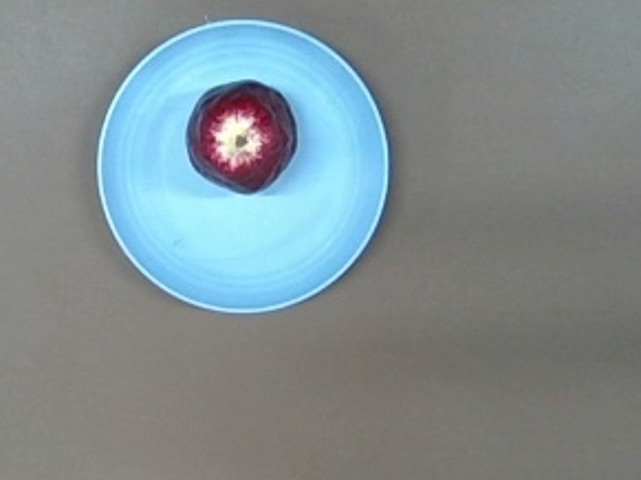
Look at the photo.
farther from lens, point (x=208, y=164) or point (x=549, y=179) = point (x=549, y=179)
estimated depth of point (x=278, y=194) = 611 millimetres
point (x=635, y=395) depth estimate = 663 millimetres
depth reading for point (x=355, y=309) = 637 millimetres
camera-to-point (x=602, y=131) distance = 630 millimetres
